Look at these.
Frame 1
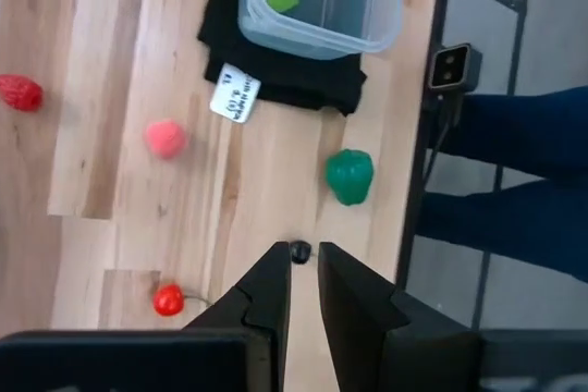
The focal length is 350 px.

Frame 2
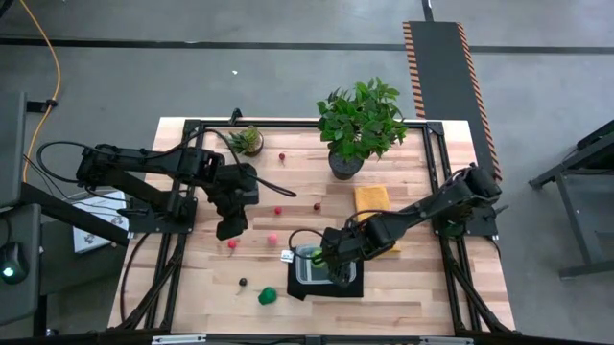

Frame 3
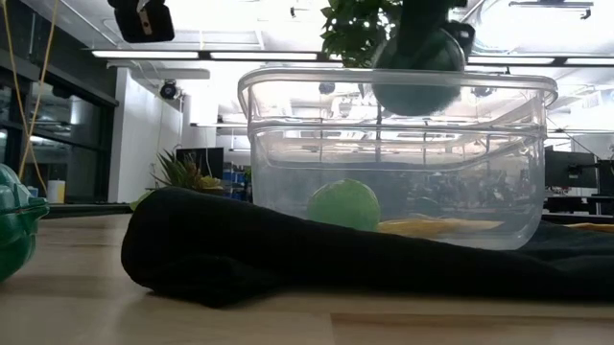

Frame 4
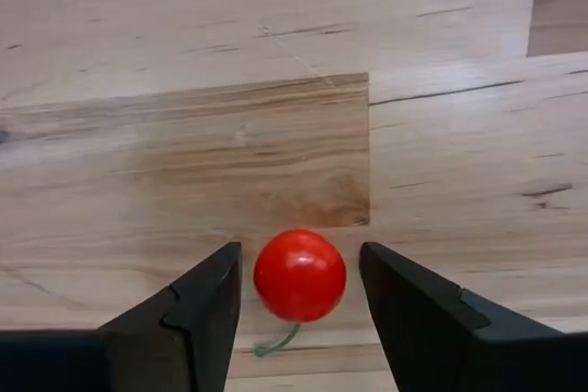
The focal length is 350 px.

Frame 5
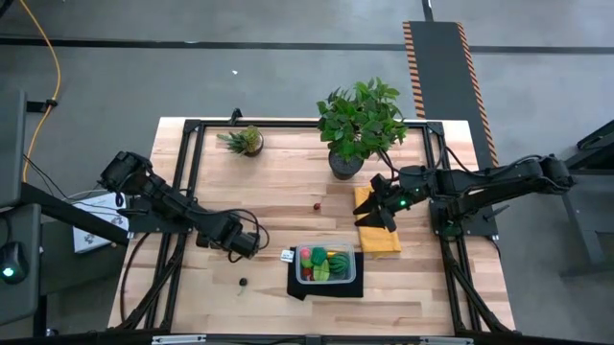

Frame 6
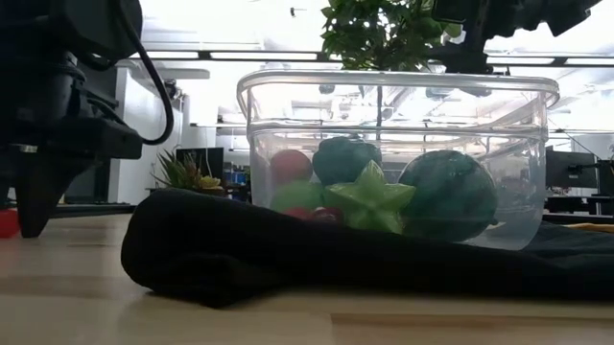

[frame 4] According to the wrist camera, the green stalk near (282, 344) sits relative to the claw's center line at 3.4 centimetres down.
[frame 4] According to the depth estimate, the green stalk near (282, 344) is 12.2 centimetres from the camera.
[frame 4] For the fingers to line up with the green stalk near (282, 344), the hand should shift 0.9 centimetres left.
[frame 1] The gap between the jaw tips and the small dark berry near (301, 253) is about 24.1 centimetres.
